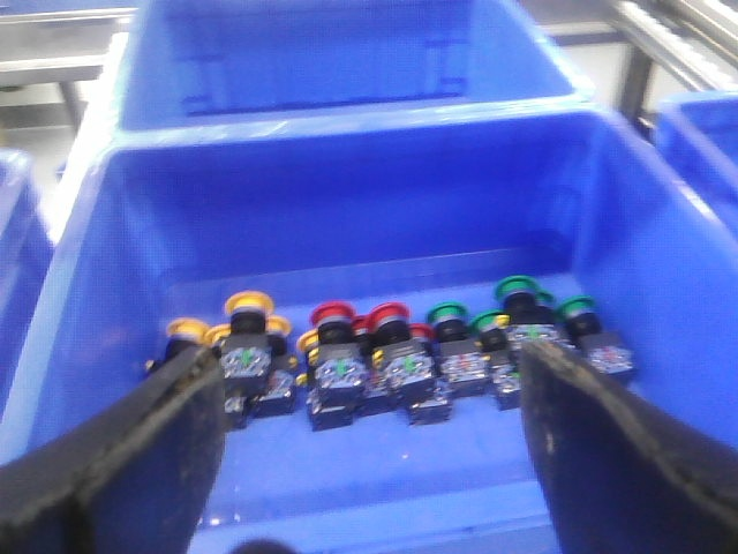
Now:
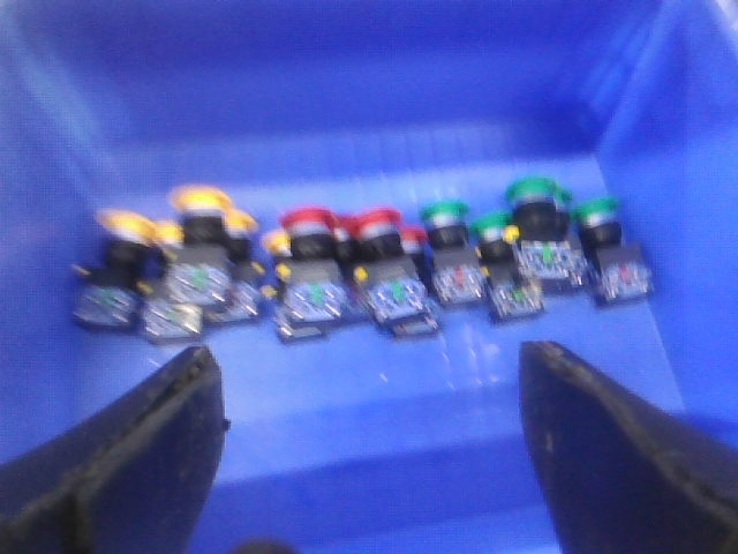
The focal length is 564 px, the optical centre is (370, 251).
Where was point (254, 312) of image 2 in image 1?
[289, 394]
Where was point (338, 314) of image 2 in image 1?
[359, 385]
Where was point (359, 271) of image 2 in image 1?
[376, 353]
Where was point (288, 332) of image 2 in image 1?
[318, 410]
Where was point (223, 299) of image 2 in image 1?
[262, 373]
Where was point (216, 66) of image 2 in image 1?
[263, 207]
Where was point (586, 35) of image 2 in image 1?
[541, 175]
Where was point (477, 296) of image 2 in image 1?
[481, 377]
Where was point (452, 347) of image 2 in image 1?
[464, 428]
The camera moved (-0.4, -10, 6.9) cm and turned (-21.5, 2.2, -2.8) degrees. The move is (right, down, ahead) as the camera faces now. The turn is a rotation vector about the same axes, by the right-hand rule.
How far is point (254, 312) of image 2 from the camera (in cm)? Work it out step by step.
Match in image 1: (289, 394)
Lens distortion: small
Without the rotation = (289, 394) rotated by (21.5, -2.2, 2.8) degrees = (267, 175)
Parallax in y = 175 - 312 = -137 px
Pixels from centre = 175 - 251 = -76 px
Depth = (focal length * move down - pixels from centre * move ahead) / parallax = (564 * (-10) - (-76) * 6.9) / (-137) = (-5640 - (-524.4)) / (-137) = -5115.6 / (-137) = 37.3 cm
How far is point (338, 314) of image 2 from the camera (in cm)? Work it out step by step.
Match in image 1: (359, 385)
Lens distortion: small
Without the rotation = (359, 385) rotated by (21.5, -2.2, 2.8) degrees = (336, 169)
Parallax in y = 169 - 314 = -145 px
Pixels from centre = 169 - 251 = -82 px
Depth = (focal length * move down - pixels from centre * move ahead) / parallax = (564 * (-10) - (-82) * 6.9) / (-145) = (-5640 - (-565.8)) / (-145) = -5074.2 / (-145) = 35.0 cm
